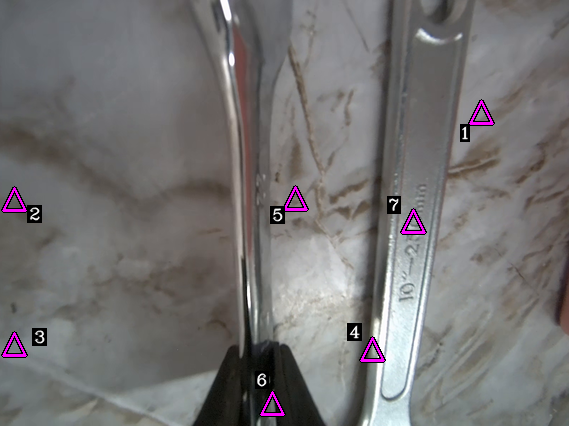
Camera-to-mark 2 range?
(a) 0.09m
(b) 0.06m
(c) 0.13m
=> (b)
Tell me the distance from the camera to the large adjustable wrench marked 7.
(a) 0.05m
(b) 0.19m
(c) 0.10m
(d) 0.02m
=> (c)
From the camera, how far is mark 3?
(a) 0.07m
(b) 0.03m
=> (a)
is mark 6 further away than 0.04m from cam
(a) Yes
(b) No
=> (a)
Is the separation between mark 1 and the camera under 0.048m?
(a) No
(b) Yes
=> (a)
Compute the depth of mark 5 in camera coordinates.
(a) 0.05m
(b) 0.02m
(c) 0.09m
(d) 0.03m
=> (c)
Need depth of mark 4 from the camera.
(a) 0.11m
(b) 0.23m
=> (a)
